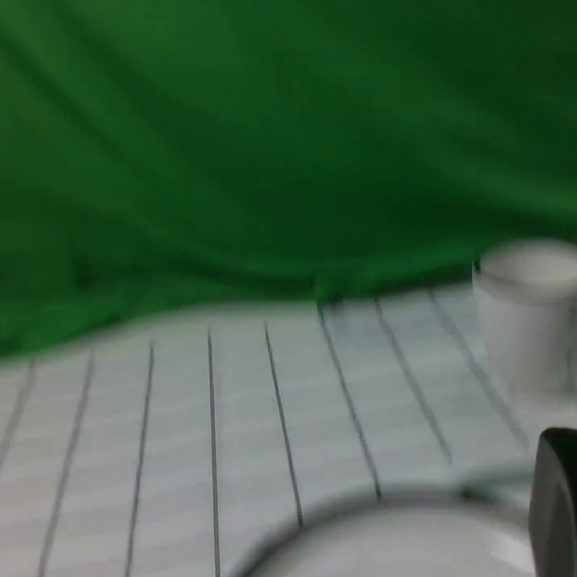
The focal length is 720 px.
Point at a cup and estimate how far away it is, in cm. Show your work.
Location: (536, 275)
Edges: (536, 239), (536, 393)
Apparent span = 393 - 239 = 154 px
Actual span ~ 10.3 cm
Distance from the camera = focal length * actual span / apparent span = 720 * 10.3 / 154 = 48.2 cm
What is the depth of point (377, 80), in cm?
60.9
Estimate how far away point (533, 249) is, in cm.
47.9
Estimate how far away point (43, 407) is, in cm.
50.6
